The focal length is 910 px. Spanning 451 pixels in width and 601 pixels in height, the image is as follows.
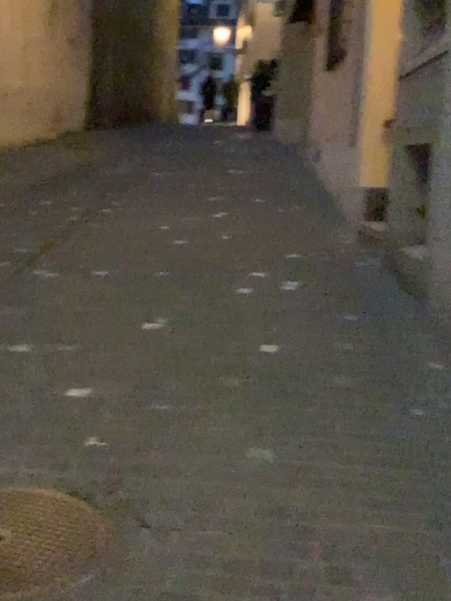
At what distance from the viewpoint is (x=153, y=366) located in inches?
178

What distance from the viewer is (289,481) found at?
337cm

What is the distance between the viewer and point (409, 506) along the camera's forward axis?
322 cm

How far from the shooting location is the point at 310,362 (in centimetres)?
466

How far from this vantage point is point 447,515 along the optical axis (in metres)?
3.18

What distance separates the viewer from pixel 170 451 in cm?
357

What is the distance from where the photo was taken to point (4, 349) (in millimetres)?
4678

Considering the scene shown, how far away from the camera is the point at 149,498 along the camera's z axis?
3191 millimetres

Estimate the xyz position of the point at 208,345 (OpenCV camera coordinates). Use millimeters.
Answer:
(-92, 235, 4885)

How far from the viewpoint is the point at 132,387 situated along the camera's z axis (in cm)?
424
